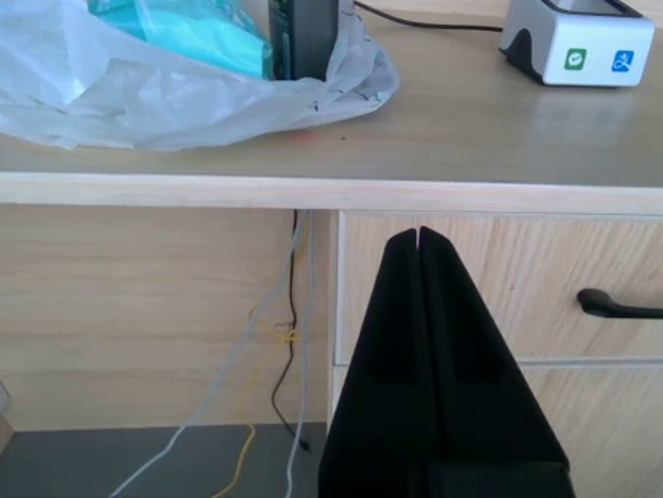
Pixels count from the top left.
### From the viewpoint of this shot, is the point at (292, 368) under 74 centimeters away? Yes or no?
no

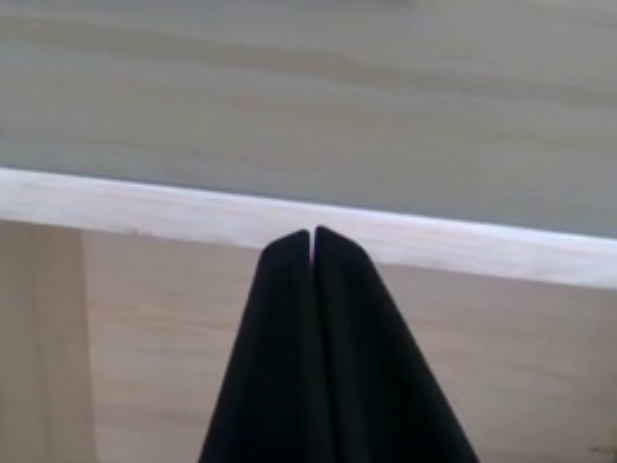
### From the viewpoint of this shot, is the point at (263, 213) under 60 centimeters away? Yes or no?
yes

